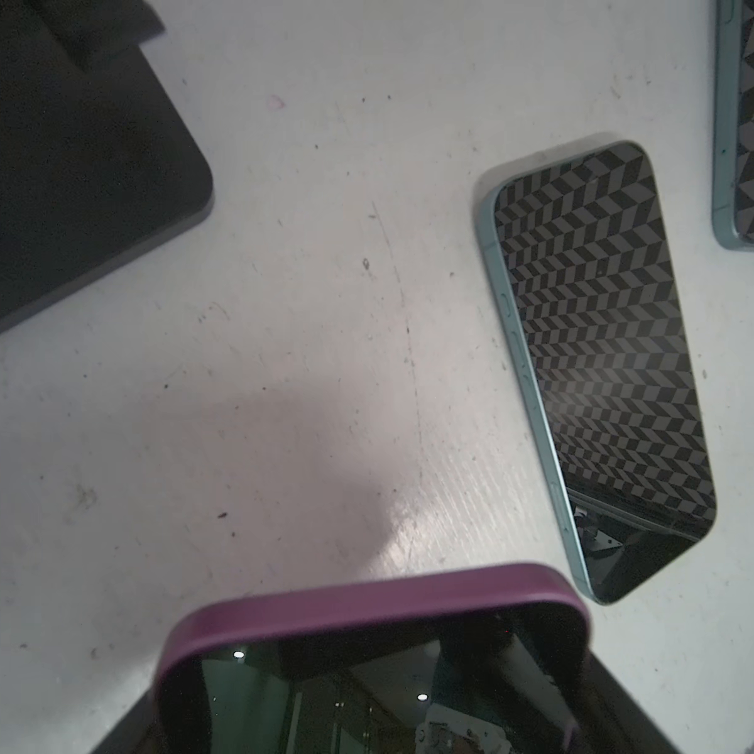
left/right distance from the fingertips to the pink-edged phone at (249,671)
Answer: 1.7 cm to the left.
